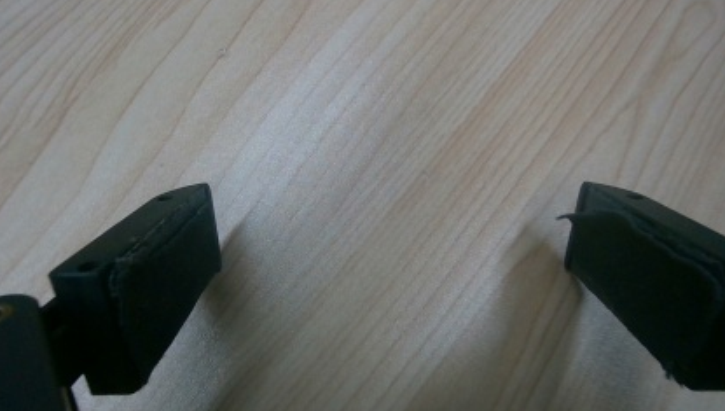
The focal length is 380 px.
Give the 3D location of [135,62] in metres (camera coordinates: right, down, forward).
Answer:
(-0.072, -0.045, 0.119)

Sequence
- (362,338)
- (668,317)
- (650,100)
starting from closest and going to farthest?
(668,317), (362,338), (650,100)

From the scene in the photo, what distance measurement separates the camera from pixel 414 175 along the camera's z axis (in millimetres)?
107

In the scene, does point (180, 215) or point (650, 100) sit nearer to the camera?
point (180, 215)

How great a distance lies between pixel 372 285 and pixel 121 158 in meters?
0.079

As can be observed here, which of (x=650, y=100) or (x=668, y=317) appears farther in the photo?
(x=650, y=100)

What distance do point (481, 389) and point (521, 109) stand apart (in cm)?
8.0

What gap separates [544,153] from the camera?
110 mm

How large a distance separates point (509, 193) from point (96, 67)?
131 mm

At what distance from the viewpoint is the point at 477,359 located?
0.091 meters

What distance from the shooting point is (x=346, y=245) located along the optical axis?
100mm

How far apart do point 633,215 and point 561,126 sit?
1.98 inches

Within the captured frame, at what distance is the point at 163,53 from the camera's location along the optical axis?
121mm

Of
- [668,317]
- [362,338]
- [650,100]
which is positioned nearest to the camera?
[668,317]

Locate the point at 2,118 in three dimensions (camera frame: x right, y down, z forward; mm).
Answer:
(-105, -26, 111)

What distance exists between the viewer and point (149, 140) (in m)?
0.109

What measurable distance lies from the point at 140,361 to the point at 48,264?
59 mm

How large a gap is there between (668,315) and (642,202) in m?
0.023

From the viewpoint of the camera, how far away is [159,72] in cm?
11.8

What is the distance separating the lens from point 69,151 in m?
0.108

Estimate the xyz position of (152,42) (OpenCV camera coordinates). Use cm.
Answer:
(-6.8, -5.2, 12.2)

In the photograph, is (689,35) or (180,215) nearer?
(180,215)

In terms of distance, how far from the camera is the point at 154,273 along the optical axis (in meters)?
0.064
